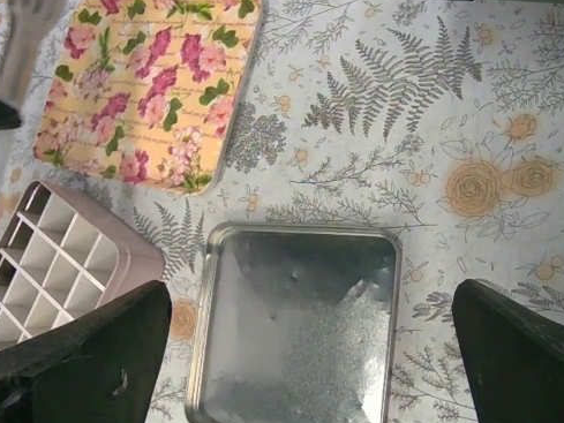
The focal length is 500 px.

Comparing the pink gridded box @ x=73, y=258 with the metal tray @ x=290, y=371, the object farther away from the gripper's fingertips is the pink gridded box.
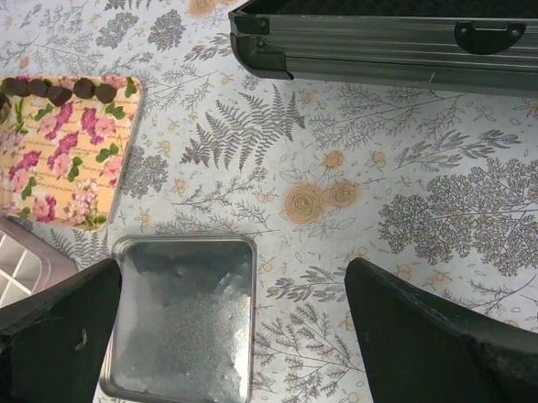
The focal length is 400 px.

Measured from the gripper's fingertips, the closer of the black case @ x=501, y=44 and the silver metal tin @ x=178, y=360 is the black case.
